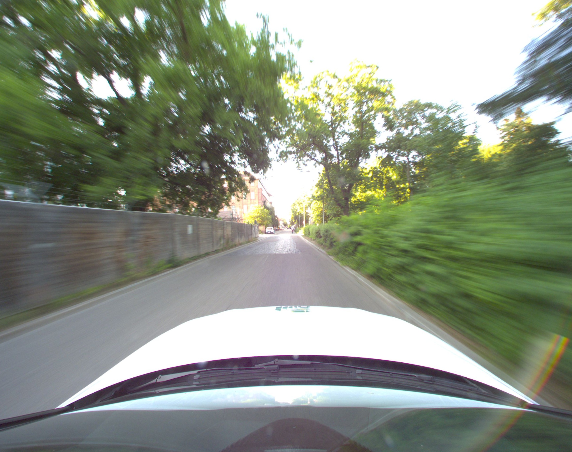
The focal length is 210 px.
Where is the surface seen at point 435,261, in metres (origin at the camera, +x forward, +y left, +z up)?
(3.29, -2.24, -0.56)

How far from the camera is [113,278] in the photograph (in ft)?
20.0

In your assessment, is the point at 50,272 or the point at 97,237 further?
the point at 97,237

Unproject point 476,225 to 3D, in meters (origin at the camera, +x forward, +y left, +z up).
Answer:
(2.46, -2.14, -0.01)

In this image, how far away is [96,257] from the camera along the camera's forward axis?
5.57 m

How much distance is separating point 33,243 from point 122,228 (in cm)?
223

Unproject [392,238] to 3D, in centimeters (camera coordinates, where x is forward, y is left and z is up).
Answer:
(368, -177, -23)

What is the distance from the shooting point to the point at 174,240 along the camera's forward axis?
9115 millimetres

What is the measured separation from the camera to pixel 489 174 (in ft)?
18.9

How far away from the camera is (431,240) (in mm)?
2918

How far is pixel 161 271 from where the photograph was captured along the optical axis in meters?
7.92

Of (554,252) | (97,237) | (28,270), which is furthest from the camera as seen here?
(97,237)

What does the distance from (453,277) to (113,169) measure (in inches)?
332

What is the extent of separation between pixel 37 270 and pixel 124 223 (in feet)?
7.94

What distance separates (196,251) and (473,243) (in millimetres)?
11218

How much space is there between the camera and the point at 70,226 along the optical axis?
4.93 m

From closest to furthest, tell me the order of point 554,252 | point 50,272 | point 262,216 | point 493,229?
1. point 554,252
2. point 493,229
3. point 50,272
4. point 262,216

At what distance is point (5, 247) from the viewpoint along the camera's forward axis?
3.81 metres

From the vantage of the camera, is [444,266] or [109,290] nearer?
[444,266]

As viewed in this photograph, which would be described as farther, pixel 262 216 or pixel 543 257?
pixel 262 216

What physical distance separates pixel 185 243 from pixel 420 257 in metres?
9.62

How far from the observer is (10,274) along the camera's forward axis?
3.88 meters

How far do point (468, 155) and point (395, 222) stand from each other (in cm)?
244
